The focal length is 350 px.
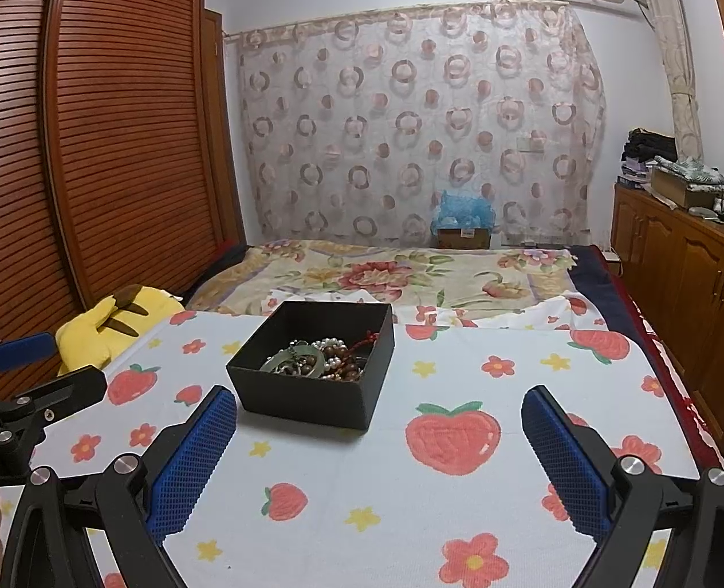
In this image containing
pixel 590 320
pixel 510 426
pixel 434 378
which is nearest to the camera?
pixel 510 426

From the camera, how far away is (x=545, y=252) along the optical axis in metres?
1.327

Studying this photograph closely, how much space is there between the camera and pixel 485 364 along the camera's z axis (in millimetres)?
347

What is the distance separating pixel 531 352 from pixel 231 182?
2.331 metres

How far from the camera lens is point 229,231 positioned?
1.467m

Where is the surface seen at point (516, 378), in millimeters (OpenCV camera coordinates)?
(153, 84, 321)

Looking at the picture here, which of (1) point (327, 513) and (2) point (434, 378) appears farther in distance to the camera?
(2) point (434, 378)

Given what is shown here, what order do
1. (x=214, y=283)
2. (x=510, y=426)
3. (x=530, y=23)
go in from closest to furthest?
(x=510, y=426) → (x=214, y=283) → (x=530, y=23)

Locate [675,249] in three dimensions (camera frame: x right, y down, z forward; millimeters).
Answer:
(1396, -201, 1103)

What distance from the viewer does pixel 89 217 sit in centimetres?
77.1

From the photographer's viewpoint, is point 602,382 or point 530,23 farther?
point 530,23

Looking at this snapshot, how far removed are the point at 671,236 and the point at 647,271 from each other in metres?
0.298

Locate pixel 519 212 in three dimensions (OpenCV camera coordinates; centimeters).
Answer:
(95.1, -49.4, 194.8)

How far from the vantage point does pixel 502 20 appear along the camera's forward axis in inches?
58.14

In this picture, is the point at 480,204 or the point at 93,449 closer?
the point at 93,449

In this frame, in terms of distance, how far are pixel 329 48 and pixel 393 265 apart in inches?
59.47

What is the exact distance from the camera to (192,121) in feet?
3.812

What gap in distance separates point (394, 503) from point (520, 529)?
0.093 m

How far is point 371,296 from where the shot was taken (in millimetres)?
1079

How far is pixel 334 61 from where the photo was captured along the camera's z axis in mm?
1832

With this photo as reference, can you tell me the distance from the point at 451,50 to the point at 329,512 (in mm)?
2200

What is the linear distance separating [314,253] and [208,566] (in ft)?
4.527

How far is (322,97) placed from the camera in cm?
194.8
